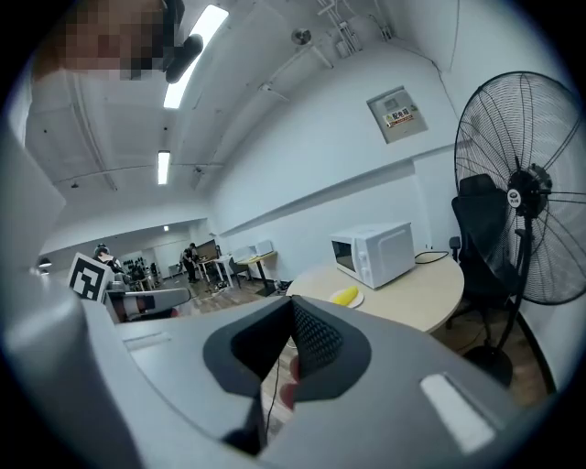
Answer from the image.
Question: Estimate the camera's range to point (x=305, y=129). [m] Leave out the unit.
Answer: 1.6

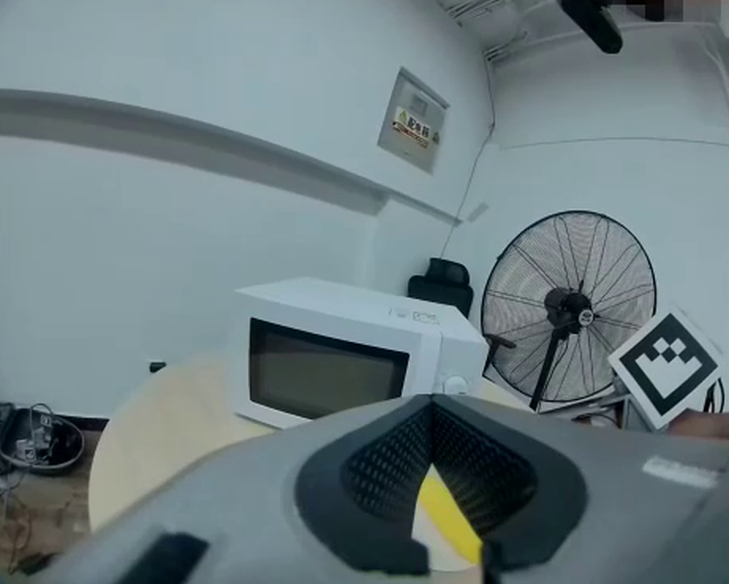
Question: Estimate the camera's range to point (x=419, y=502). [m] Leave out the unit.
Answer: 0.3

